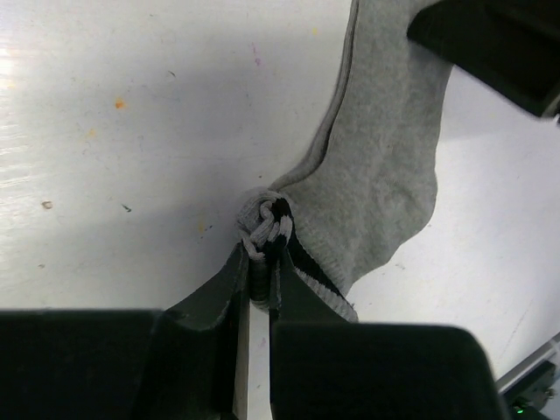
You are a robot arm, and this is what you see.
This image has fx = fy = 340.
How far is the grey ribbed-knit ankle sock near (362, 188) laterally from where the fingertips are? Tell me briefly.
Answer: Approximately 5.0 centimeters to the right.
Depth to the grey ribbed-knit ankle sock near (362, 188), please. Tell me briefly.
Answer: Maybe 18.4 centimeters.
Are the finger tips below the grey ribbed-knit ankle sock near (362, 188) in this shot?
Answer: Yes.
